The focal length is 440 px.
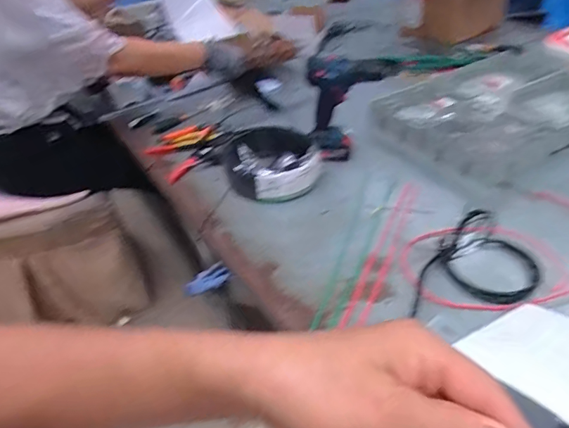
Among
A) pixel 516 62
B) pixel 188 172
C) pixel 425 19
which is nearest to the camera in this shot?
pixel 188 172

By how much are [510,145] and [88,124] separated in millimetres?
1025

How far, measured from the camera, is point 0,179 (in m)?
1.13

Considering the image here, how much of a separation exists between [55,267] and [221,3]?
3.428 ft

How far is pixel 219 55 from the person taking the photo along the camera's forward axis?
116.5 centimetres

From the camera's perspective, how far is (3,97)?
0.97 m

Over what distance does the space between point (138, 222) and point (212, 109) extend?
558mm

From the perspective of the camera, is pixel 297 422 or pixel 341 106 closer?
pixel 297 422

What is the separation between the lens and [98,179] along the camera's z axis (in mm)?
1281

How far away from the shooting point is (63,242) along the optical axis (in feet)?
3.81

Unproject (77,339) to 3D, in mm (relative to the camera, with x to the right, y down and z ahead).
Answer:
(-125, 76, 266)

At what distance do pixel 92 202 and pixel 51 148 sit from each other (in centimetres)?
16.8

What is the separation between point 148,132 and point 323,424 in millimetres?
945

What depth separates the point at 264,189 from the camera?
81.1 cm

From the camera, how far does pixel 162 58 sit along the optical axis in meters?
1.09

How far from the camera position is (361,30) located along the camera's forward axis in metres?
1.63

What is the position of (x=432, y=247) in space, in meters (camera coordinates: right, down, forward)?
(0.241, 0.054, 0.713)

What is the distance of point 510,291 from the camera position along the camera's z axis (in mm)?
637

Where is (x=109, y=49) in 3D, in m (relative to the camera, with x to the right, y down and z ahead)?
(-0.387, -0.363, 0.968)

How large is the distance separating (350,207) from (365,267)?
15.4cm

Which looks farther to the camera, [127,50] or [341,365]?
[127,50]

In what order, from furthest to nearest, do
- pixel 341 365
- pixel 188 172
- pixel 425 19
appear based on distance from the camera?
pixel 425 19, pixel 188 172, pixel 341 365

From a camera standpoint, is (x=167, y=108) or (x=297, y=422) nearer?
(x=297, y=422)
